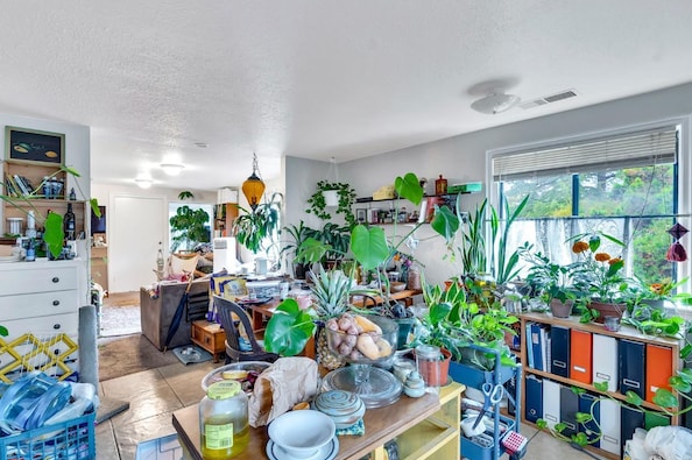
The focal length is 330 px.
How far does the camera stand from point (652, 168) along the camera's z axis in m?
2.40

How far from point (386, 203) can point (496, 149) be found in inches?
55.8

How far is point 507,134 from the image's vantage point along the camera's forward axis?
3098 millimetres

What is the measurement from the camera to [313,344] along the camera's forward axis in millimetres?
2056

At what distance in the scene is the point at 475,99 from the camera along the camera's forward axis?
2463 mm

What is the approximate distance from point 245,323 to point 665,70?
3.04m

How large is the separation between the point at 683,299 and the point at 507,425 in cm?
142

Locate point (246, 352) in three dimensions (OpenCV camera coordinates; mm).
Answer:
(-717, 875, 2371)

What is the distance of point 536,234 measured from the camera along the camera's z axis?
2.96 metres

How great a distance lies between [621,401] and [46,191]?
4.55m

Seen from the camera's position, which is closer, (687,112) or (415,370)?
(415,370)

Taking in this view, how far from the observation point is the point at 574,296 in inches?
92.6

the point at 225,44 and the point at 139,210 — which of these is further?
the point at 139,210

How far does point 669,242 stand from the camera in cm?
235

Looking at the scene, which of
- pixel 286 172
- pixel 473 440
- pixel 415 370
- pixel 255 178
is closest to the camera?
pixel 415 370

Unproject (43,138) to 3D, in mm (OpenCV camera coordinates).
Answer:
(-2618, -795, 2806)

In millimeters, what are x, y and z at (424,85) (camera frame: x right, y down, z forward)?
(514, -952, 2224)

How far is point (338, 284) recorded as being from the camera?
4.09 ft

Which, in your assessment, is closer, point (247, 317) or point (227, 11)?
point (227, 11)

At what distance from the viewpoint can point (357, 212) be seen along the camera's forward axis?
176 inches

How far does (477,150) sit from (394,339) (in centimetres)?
265

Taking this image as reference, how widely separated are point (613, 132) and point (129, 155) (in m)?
4.97

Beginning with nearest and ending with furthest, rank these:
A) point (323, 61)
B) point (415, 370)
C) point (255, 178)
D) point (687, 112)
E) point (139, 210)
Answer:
point (415, 370) → point (323, 61) → point (687, 112) → point (255, 178) → point (139, 210)
